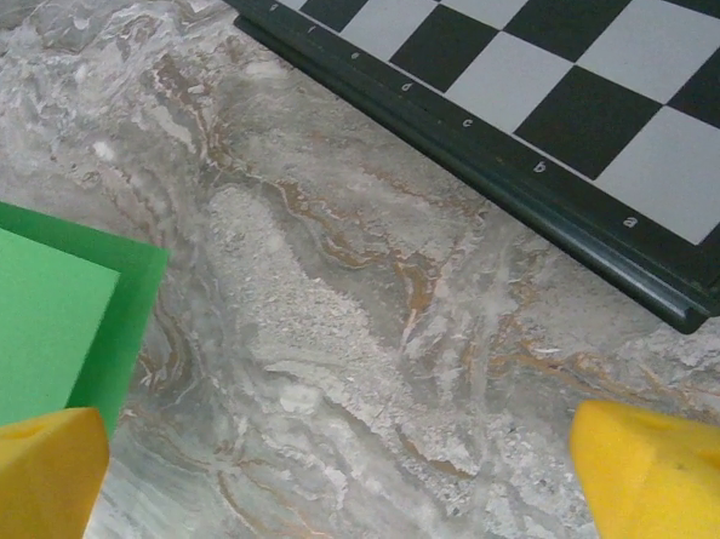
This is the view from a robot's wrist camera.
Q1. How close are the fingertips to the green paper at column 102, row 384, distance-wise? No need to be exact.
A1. approximately 15 cm

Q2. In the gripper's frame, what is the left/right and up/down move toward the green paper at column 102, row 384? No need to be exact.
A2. left 10 cm and down 7 cm

